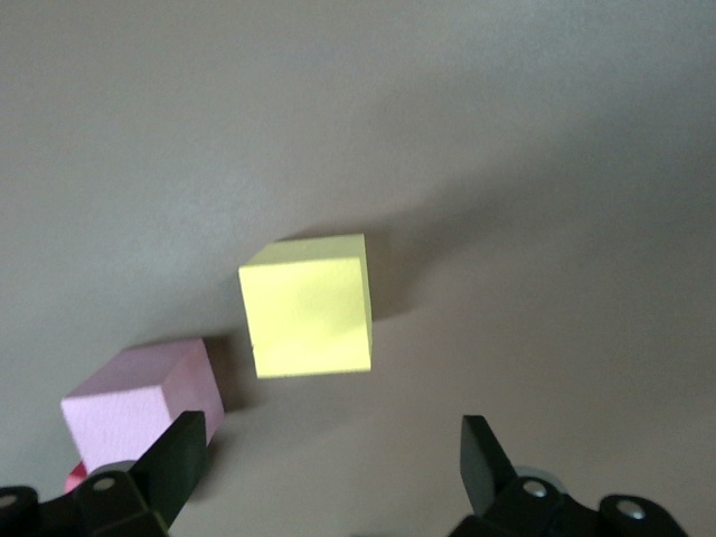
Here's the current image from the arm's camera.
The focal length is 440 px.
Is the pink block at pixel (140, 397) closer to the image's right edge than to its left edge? no
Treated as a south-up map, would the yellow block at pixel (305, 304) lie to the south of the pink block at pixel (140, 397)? yes
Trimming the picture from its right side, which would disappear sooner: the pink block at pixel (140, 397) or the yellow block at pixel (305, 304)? the yellow block
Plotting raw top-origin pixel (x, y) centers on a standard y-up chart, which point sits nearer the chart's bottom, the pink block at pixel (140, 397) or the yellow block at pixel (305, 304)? the yellow block
